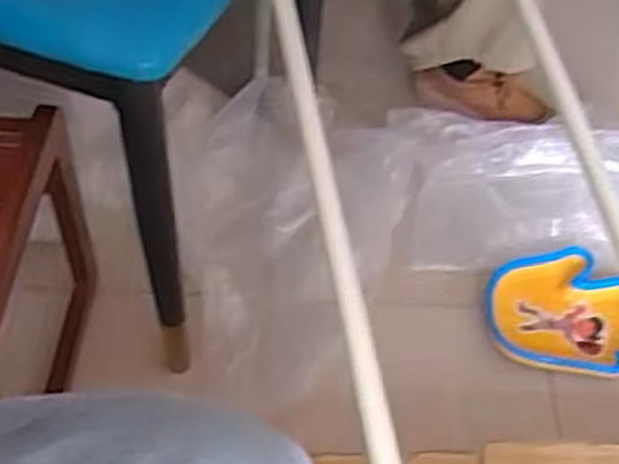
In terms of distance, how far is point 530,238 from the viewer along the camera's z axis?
1.055 metres

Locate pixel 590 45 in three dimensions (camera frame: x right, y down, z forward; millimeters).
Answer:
(448, -297, 1349)

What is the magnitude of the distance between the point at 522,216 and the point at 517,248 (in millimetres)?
43

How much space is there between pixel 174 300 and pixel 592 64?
33.76 inches

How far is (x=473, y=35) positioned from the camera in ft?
3.564

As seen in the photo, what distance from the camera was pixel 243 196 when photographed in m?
1.001

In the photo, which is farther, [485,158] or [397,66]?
[397,66]

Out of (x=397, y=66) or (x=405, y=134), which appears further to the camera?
(x=397, y=66)

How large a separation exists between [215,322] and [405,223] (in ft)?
0.888

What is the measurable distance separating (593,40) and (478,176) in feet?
1.345

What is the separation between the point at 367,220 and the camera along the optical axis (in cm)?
104.0

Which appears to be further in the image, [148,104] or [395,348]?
[395,348]

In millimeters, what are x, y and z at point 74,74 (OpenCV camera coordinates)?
(-169, -114, 633)

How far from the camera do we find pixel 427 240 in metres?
1.049

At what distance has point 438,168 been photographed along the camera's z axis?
3.605ft

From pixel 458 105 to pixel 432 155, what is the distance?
0.139 m

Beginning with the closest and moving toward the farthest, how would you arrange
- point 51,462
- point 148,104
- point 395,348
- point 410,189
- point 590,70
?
point 51,462
point 148,104
point 395,348
point 410,189
point 590,70

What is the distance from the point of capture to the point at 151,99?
0.625 metres

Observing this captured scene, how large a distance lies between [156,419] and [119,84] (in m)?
0.307

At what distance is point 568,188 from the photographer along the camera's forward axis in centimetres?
108.9

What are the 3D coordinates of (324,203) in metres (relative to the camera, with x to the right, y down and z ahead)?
(0.009, -0.017, 0.499)

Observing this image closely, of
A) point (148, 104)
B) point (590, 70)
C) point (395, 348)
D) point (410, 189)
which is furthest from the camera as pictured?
point (590, 70)

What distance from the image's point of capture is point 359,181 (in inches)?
41.73
